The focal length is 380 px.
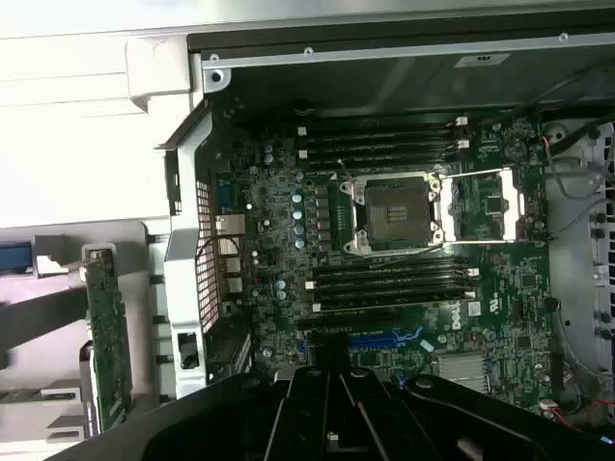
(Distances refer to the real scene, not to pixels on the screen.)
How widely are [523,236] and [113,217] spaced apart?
39.1 centimetres

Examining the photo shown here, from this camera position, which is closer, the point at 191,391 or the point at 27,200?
the point at 191,391

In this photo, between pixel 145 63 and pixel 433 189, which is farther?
pixel 433 189

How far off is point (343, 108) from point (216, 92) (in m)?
0.157

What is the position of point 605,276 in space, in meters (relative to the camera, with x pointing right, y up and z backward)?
(0.290, -0.045, -0.366)

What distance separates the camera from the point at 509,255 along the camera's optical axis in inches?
14.04

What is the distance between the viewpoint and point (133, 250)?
362 mm

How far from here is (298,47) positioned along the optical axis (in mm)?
200

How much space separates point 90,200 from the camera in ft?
1.201

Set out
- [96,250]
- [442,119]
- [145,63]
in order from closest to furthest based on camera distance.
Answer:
[145,63] < [96,250] < [442,119]

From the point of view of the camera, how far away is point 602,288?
0.370m

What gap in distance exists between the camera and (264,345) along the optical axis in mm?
353

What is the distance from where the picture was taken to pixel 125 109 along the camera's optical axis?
0.364 meters

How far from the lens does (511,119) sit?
0.354m

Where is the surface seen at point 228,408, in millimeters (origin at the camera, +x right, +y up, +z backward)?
(-20, -44, -93)

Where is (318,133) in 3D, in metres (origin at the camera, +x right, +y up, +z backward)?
(0.010, 0.087, -0.343)

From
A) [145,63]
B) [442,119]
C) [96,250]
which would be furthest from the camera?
[442,119]

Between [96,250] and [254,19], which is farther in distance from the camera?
[254,19]

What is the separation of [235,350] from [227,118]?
0.164m

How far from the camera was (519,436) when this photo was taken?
0.258ft

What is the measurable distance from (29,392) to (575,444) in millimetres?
436

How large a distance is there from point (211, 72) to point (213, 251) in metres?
0.152

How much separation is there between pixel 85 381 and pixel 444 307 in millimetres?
311
